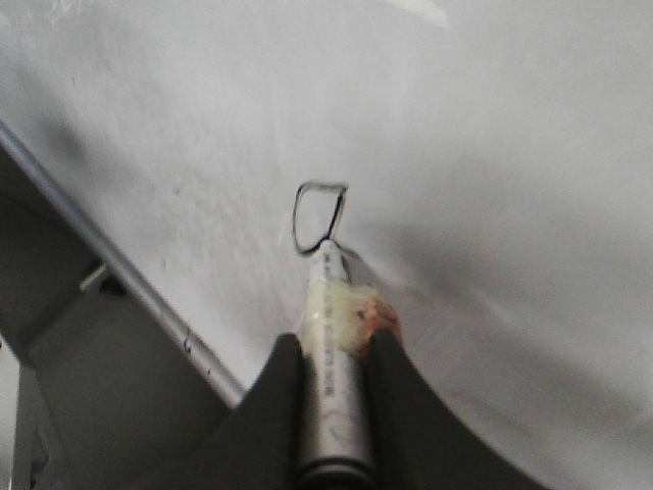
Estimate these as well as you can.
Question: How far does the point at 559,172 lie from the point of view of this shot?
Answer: ~13.3 cm

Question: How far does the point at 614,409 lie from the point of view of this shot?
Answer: ~14.2 cm

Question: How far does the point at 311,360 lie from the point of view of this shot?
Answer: ~9.8 cm

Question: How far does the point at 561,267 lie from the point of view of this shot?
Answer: ~14.0 cm

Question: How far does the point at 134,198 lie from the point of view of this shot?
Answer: ~28.0 cm

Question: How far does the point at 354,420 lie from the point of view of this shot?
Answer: ~8.1 cm

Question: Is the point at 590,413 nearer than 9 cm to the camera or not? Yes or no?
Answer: no

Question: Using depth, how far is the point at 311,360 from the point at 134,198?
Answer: ~21.6 cm

